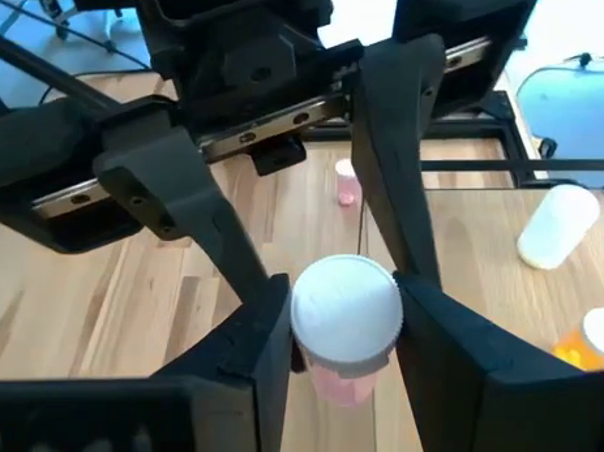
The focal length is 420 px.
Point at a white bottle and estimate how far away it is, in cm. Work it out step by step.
Pixel: (566, 212)
Endpoints: (528, 264), (585, 189)
Size in the image = sqrt((585 - 528)^2 + (264 - 189)^2) = 94 px
Real size ≈ 6.3 cm
Distance = focal length * real size / size in the image = 420 * 6.3 / 94 = 28.1 cm
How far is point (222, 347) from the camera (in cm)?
6.7
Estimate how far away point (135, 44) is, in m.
2.153
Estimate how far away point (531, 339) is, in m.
0.272
